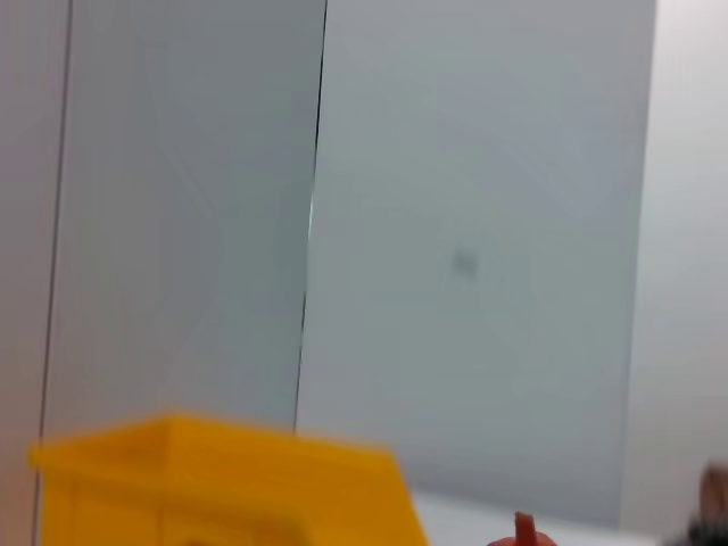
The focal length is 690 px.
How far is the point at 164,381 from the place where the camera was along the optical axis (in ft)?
2.048

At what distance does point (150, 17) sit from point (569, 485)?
0.677 metres

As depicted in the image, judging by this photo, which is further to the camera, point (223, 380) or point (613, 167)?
point (613, 167)

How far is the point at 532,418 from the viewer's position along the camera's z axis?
84.0cm

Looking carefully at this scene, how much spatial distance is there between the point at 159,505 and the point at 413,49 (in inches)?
26.15

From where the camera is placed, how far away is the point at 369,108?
88.2cm

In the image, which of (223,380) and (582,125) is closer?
(223,380)

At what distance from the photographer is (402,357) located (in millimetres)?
867

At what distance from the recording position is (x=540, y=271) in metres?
0.845

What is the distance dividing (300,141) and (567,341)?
1.324ft

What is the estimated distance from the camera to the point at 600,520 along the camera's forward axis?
2.705 ft

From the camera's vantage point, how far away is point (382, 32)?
34.69 inches

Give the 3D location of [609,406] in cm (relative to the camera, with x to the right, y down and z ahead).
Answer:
(30.0, 15.5, 82.9)

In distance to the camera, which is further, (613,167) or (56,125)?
(613,167)

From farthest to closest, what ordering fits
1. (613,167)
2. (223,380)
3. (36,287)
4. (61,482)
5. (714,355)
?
(714,355), (613,167), (223,380), (36,287), (61,482)

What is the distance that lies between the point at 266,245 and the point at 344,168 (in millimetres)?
169

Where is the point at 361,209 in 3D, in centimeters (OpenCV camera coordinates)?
(0.6, -8.5, 88.1)

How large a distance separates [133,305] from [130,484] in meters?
0.219

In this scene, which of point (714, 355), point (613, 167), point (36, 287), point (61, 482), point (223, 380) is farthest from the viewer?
point (714, 355)

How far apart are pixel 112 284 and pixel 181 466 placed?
0.154 m

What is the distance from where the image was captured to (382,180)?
34.54 inches

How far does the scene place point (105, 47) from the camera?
53.7 centimetres

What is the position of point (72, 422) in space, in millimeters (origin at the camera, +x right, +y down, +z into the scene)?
(-213, 110, 525)
